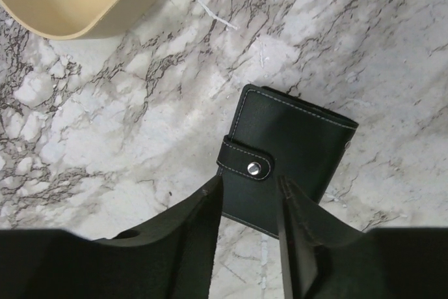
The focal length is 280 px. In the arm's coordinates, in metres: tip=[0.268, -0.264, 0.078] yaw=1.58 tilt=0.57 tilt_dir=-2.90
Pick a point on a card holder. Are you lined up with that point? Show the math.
Card holder: at (288, 137)
Spot straight below the gripper: (262, 151)
Error right in the image ≈ 0.018 m
Error up in the image ≈ 0.010 m
Image right, in the arm's axes = (cos(yaw), sin(yaw)) = (cos(1.58), sin(1.58)) = (-0.009, 1.000)
Image up, in the arm's axes = (-sin(yaw), cos(yaw)) = (-1.000, -0.009)
Move = error right · image right + error up · image up = 0.018 · (-0.009, 1.000) + 0.010 · (-1.000, -0.009) = (-0.010, 0.018) m
New position = tip + move = (0.268, -0.264) + (-0.010, 0.018) = (0.258, -0.246) m
Length of the move = √((-0.010)² + 0.018²) = 0.021 m
Lined up (within 0.02 m)? 0.021 ≥ 0.02, so no
